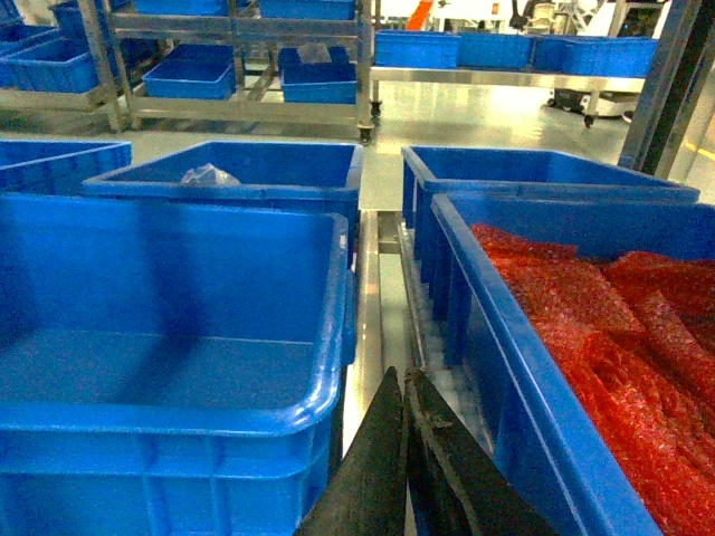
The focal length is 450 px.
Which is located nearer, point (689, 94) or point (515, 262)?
point (515, 262)

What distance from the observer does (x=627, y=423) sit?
0.898ft

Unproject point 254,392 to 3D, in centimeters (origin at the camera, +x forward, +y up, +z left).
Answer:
(45.7, -11.8, 11.5)

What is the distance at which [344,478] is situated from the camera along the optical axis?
6.6 centimetres

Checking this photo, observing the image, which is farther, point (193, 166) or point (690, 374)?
point (193, 166)

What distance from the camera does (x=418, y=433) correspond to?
0.263 ft

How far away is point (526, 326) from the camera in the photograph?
0.914 feet

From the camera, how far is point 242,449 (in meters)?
0.195

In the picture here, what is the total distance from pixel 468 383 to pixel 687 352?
7.90 inches

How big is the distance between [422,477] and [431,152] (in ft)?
3.367

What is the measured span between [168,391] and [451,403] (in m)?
0.292

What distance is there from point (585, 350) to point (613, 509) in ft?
0.805

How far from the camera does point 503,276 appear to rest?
1.635 ft

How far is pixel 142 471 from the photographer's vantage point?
190mm

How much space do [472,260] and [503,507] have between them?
0.335 meters

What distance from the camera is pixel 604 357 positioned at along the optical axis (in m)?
0.373

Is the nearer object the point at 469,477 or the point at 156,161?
the point at 469,477

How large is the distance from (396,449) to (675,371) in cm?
42.2

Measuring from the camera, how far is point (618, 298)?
0.454m

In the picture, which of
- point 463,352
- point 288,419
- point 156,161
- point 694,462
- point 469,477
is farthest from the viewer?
point 156,161

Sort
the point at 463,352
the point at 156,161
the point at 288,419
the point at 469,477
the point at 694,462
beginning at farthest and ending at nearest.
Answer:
the point at 156,161 > the point at 463,352 > the point at 694,462 > the point at 288,419 > the point at 469,477

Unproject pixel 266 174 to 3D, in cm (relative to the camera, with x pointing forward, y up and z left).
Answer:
(103.8, 23.8, 23.2)

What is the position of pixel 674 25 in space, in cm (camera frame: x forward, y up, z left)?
(71.7, 40.6, -49.5)
